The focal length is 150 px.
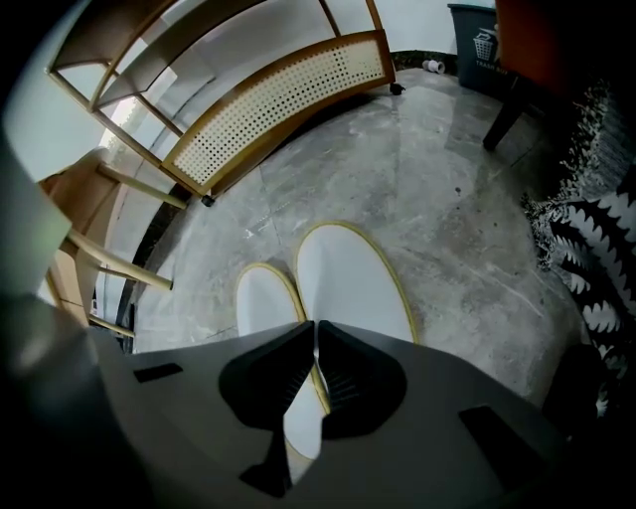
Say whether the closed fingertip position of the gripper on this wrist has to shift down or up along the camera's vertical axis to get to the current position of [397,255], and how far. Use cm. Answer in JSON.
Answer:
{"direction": "up", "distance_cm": 4.8}

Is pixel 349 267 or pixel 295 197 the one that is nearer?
pixel 349 267

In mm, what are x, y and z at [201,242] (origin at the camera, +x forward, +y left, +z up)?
(352, 326, 25)

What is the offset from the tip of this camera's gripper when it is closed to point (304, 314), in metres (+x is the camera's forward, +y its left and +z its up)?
(0.063, 0.011, -0.022)

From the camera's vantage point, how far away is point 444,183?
16.4cm

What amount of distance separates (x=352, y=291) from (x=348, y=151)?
0.833ft

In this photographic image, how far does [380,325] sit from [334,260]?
8.8cm

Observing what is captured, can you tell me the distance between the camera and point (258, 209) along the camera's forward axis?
28.9 cm

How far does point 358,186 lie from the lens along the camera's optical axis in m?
0.216

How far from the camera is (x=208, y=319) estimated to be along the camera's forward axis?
24.0 centimetres

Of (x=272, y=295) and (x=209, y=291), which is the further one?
(x=209, y=291)

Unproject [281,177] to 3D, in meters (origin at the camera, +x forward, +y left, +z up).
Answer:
(0.302, 0.082, 0.159)

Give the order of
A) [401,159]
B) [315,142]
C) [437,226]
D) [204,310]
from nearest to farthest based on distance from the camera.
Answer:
[437,226], [401,159], [204,310], [315,142]

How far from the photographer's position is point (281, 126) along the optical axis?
0.299 m

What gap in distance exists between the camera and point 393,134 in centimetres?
23.2

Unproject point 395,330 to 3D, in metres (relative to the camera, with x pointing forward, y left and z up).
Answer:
(0.136, -0.078, -0.082)

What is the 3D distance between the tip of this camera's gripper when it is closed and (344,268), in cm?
8.0

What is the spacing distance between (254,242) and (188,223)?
0.447m

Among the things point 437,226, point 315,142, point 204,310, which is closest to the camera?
point 437,226

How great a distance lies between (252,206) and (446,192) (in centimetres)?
34.6

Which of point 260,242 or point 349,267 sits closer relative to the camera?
point 349,267

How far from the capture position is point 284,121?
0.291 metres

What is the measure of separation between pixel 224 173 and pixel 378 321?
470mm

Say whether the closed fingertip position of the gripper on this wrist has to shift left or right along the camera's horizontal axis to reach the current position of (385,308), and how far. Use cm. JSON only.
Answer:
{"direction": "right", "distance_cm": 7.6}

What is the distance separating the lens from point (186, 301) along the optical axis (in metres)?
0.292

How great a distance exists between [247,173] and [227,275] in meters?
0.298

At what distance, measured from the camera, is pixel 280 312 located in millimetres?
174
